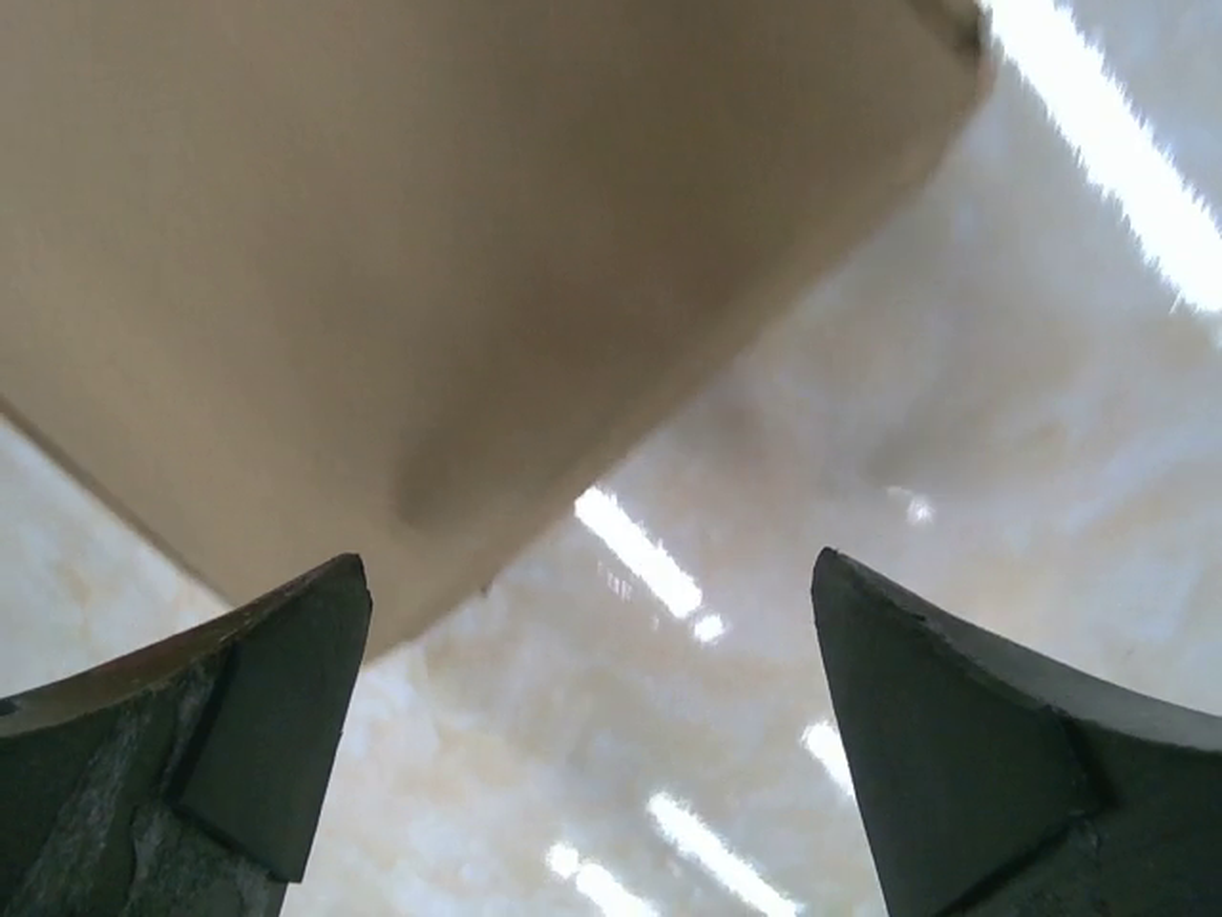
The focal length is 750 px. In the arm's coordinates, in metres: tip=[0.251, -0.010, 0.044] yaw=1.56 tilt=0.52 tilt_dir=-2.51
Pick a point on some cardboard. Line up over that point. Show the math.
Cardboard: pixel (363, 272)
Where the gripper would land: (643, 485)
Error right in the image ≈ -0.059 m
Error up in the image ≈ 0.049 m
Image right, in the arm's axes = (cos(yaw), sin(yaw)) = (cos(1.56), sin(1.56)) = (0.011, 1.000)
Image up, in the arm's axes = (-sin(yaw), cos(yaw)) = (-1.000, 0.011)
Move = error right * image right + error up * image up = -0.059 * (0.011, 1.000) + 0.049 * (-1.000, 0.011) = (-0.050, -0.058) m
Goal = tip + move = (0.251, -0.010) + (-0.050, -0.058) = (0.201, -0.068) m
Distance to move = sqrt((-0.050)^2 + (-0.058)^2) = 0.077 m
Lined up before moving (within 0.02 m)? 0.077 >= 0.02, so no
